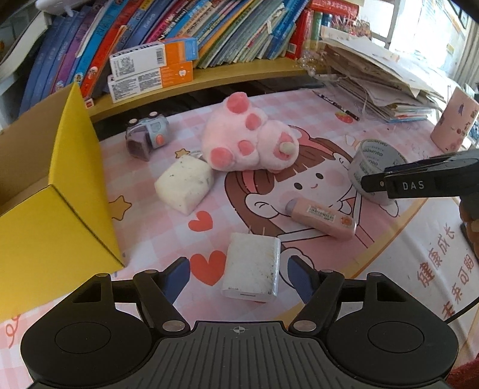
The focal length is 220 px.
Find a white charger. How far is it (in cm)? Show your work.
Pixel: (251, 268)
Edges: (225, 264), (279, 270)
Apparent size = √((279 − 225)² + (270 − 264)²) = 54 px
Real size ≈ 4.2 cm
Depth = focal length × real size / apparent size = 220 × 4.2 / 54 = 17.1 cm
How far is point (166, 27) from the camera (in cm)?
28.2
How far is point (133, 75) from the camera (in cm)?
28.0
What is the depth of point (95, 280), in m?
0.08
